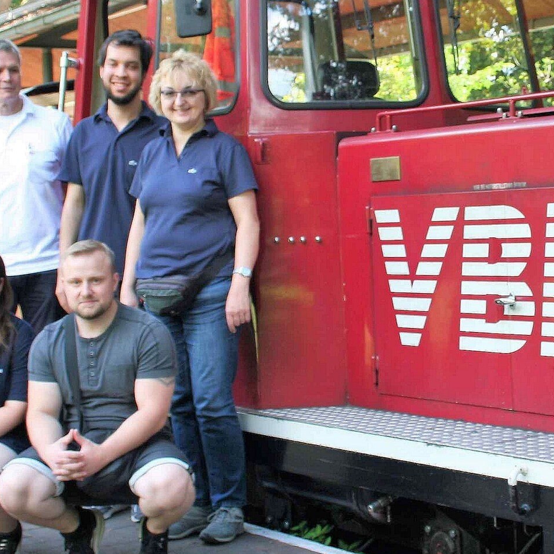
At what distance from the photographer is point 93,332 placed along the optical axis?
4.60 meters

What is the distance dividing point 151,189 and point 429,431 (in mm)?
1514

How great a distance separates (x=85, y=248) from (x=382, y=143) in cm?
129

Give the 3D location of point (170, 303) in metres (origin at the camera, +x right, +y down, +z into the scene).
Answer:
(-0.44, 0.11, 4.87)

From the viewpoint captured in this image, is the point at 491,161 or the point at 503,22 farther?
the point at 503,22

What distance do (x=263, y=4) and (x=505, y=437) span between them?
6.81 feet

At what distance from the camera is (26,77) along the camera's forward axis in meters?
12.6

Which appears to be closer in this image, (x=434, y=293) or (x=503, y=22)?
(x=434, y=293)

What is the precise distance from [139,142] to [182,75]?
60cm

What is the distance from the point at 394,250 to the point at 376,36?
1.01 meters

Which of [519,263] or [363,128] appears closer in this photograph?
[519,263]

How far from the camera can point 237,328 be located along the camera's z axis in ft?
16.4

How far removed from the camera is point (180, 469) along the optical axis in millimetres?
4435

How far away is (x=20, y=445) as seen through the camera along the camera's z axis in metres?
4.85

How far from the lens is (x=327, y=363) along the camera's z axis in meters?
5.10

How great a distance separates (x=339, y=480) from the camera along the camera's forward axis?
4.71m

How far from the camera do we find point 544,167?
4.24 metres

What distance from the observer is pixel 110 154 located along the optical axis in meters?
5.26

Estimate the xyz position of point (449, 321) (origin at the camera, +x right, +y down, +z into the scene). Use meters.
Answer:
(0.66, 0.17, 4.59)

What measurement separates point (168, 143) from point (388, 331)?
4.01ft

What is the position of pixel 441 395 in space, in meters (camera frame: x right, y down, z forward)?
(0.64, 0.46, 4.66)
